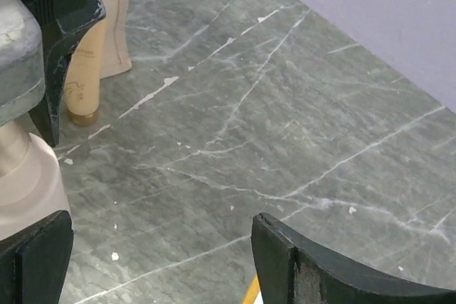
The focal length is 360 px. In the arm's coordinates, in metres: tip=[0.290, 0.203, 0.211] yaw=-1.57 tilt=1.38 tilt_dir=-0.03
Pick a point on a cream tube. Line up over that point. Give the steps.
Cream tube: pixel (81, 84)
Where the gripper would land: (139, 300)
Offset right in the image ≈ -0.068 m
Offset up in the image ≈ 0.183 m
Image right, in the arm's axes = (cos(yaw), sin(yaw)) = (cos(-1.57), sin(-1.57)) = (0.001, -1.000)
Image up, in the arm's axes = (-sin(yaw), cos(yaw)) = (1.000, 0.001)
Move = offset right × image right + offset up × image up = -0.068 × (0.001, -1.000) + 0.183 × (1.000, 0.001) = (0.183, 0.068) m
Goal = tip + move = (0.290, 0.203) + (0.183, 0.068) = (0.473, 0.271) m
Distance to move = √(0.183² + 0.068²) = 0.195 m
Already lined up (within 0.02 m)? 0.195 ≥ 0.02, so no
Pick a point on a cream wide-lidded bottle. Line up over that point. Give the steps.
Cream wide-lidded bottle: pixel (4, 179)
Where the gripper would land: (139, 300)
Offset right in the image ≈ -0.087 m
Offset up in the image ≈ 0.038 m
Image right, in the arm's axes = (cos(yaw), sin(yaw)) = (cos(-1.57), sin(-1.57)) = (0.001, -1.000)
Image up, in the arm's axes = (-sin(yaw), cos(yaw)) = (1.000, 0.001)
Move = offset right × image right + offset up × image up = -0.087 × (0.001, -1.000) + 0.038 × (1.000, 0.001) = (0.038, 0.087) m
Goal = tip + move = (0.290, 0.203) + (0.038, 0.087) = (0.328, 0.290) m
Distance to move = √(0.038² + 0.087²) = 0.095 m
Already lined up (within 0.02 m)? 0.095 ≥ 0.02, so no
